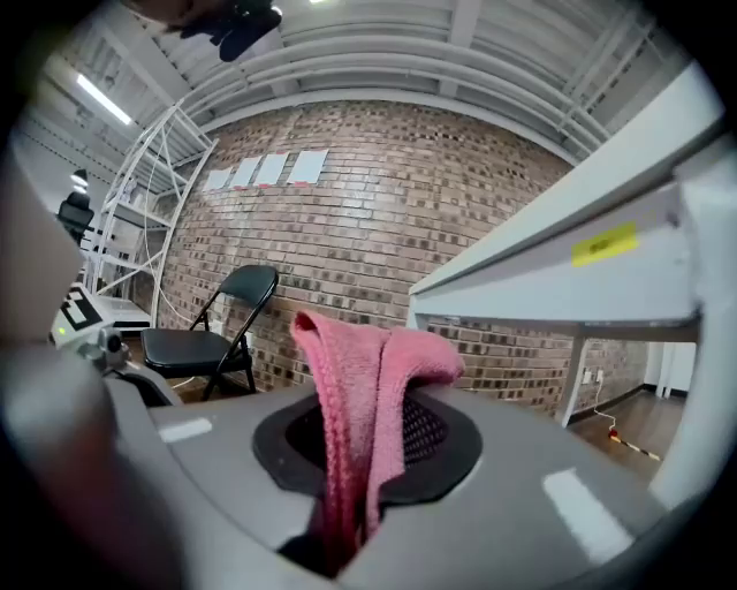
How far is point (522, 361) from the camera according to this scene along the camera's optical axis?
2.501 feet

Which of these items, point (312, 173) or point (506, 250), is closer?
point (506, 250)

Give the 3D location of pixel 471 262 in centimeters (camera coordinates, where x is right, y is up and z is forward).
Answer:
(10.2, 2.8, 16.6)

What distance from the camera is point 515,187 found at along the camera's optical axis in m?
0.895

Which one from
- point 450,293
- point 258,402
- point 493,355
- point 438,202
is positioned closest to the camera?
point 258,402

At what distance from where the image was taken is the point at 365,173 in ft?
3.083

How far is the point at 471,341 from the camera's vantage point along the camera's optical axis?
2.609 ft

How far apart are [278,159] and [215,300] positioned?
3.500 feet

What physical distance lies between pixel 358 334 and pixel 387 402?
0.039 m

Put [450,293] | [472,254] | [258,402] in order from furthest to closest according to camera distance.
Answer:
[450,293], [472,254], [258,402]

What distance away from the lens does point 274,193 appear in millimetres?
956

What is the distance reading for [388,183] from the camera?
92.3cm

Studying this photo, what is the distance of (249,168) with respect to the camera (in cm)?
100.4

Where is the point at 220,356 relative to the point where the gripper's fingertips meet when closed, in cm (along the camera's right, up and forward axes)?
(-55.0, -19.3, 38.3)

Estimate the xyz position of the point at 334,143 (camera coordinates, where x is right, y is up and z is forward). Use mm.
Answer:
(-270, 1019, 987)

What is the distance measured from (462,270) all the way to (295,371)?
36.47 inches

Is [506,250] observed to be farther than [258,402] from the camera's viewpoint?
Yes

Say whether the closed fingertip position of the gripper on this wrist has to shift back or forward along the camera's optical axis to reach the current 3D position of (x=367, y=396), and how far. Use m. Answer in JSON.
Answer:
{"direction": "back", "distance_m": 0.034}

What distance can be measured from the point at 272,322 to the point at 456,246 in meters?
1.069

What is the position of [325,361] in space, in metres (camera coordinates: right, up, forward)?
(-0.021, -0.032, 0.072)

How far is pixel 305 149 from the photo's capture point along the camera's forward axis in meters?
0.994

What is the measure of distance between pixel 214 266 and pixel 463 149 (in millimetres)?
1890

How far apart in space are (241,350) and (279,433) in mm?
699

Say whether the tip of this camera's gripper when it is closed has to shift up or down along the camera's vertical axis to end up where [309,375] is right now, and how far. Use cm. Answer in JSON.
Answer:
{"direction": "down", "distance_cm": 38.7}

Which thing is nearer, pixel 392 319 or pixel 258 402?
pixel 258 402

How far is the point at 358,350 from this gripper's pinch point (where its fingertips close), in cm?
3.0

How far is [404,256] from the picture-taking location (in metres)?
0.865
